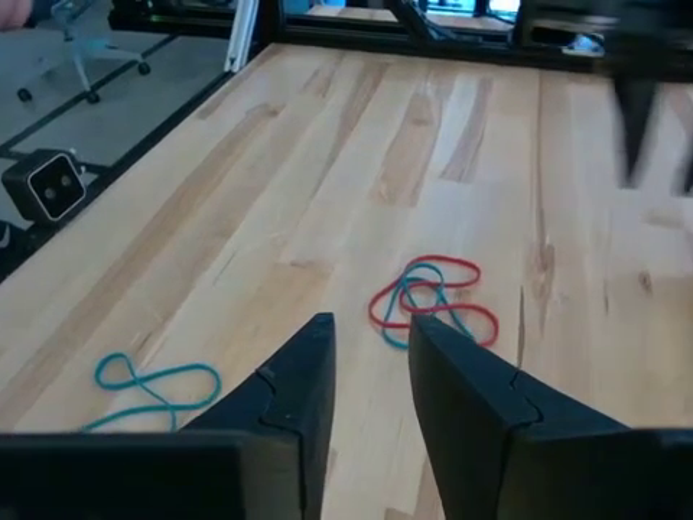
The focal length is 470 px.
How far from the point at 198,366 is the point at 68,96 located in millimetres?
2891

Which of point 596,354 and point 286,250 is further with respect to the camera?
point 286,250

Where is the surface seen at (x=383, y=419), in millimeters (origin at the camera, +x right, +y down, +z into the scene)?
(20, 89, 264)

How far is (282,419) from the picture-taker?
0.06 m

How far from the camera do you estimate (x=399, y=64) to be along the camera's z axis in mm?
620

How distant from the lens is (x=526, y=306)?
32.1cm

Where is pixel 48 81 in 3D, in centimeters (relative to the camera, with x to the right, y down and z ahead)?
(-176.5, -105.5, 271.2)

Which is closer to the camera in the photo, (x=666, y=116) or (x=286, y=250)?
(x=286, y=250)

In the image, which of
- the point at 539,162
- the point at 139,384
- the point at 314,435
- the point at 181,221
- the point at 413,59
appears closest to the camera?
the point at 314,435

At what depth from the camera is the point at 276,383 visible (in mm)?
71

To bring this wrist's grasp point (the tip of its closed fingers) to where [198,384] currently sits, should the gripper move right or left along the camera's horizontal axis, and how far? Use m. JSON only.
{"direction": "left", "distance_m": 0.097}

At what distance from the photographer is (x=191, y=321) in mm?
315

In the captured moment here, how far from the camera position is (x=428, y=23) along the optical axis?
632mm

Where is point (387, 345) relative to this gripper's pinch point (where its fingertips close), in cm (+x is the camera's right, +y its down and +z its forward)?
(1.8, 3.6, 19.0)

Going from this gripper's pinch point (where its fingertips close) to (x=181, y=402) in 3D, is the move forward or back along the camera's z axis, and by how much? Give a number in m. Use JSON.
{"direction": "forward", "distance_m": 0.162}

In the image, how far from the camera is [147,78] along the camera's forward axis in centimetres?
272.2

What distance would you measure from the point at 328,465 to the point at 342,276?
0.14m

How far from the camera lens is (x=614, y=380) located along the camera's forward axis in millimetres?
281

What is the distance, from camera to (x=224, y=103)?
0.54 metres

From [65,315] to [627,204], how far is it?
17.61 inches

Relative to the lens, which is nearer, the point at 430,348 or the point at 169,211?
the point at 430,348

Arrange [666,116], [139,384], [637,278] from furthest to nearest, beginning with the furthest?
[666,116], [637,278], [139,384]

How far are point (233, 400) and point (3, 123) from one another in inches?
117.16

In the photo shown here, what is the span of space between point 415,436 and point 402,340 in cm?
6.4

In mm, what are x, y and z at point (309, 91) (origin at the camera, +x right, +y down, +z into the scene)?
(-45, -203, 564)

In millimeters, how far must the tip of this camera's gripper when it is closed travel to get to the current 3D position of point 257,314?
221

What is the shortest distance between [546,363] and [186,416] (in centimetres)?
21.6
